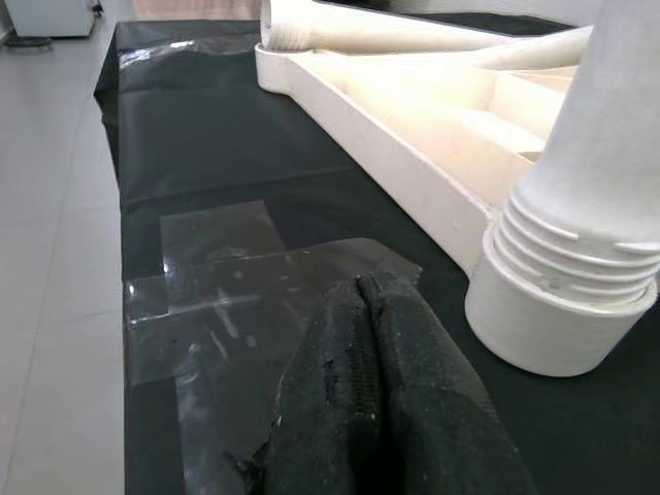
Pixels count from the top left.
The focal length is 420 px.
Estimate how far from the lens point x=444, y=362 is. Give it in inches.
~2.6in
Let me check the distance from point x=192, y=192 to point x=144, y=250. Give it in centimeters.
~5.8cm
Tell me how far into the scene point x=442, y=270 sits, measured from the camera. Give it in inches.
~8.2in
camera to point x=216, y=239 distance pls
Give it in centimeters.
~22.0cm
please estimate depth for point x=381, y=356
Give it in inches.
~2.7in
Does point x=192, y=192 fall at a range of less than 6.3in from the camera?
No
